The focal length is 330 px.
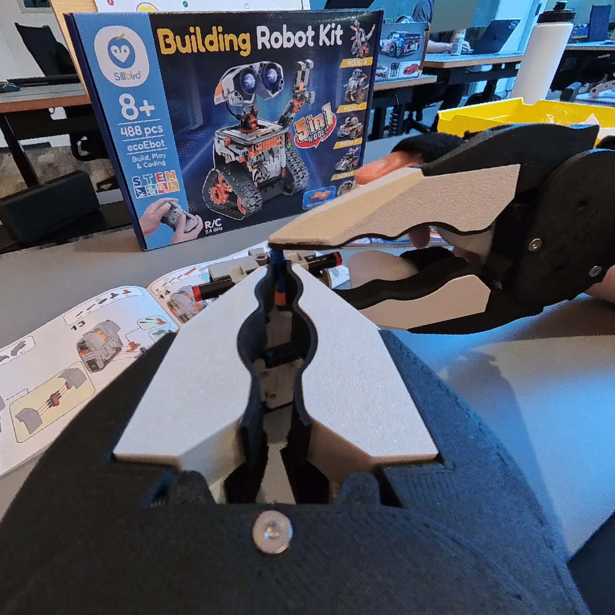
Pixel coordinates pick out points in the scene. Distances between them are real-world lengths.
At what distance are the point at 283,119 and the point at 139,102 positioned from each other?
157mm

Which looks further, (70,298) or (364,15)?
(364,15)

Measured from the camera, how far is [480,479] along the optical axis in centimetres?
6.4

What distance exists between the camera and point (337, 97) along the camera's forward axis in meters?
0.404

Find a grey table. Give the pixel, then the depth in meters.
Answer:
[531,396], 0.250 meters

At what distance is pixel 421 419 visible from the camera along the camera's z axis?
0.241ft

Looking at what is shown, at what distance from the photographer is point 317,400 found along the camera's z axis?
0.076 metres

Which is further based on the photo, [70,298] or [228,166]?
[228,166]

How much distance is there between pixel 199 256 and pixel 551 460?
14.13 inches

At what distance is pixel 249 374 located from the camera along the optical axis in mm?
81

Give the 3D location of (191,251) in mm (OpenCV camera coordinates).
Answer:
(-145, -69, 399)

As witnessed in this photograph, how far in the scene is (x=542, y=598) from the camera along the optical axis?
1.98 inches

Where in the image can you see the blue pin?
(275, 266)

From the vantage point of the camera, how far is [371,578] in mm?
47

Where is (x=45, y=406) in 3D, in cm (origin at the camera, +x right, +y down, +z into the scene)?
(-18.5, 7.0, 22.3)

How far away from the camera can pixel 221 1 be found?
1.330 ft

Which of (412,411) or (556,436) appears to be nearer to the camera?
(412,411)

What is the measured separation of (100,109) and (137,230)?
0.127 metres

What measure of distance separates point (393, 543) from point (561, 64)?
5.138 m
